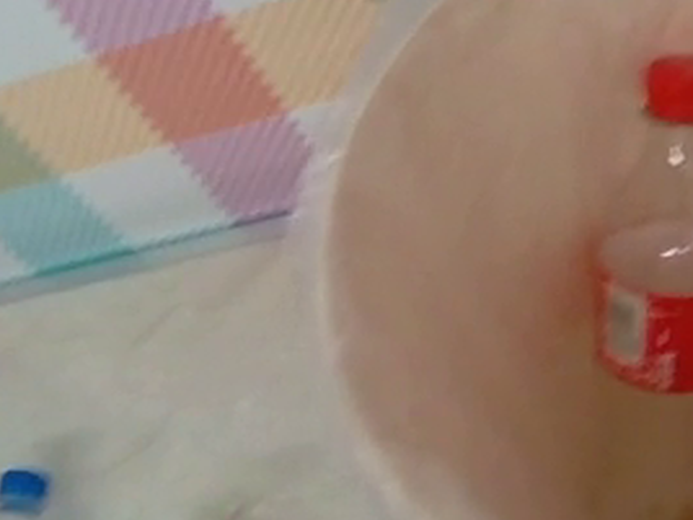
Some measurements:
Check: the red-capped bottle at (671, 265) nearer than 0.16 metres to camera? No
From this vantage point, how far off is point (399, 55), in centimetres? In this image, the depth of point (399, 55) is roughly 31.4 centimetres.
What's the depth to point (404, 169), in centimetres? From the viewpoint of this photo, point (404, 169) is 32.2 centimetres away.
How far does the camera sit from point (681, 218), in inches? Point (681, 218) lies at roughly 15.8 inches from the camera.
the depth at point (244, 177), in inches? The range from the camera to point (244, 177) is 28.1 inches.
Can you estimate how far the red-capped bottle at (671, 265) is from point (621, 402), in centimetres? The straight-line distance between point (621, 402) and the red-capped bottle at (671, 265) is 7.6 centimetres.
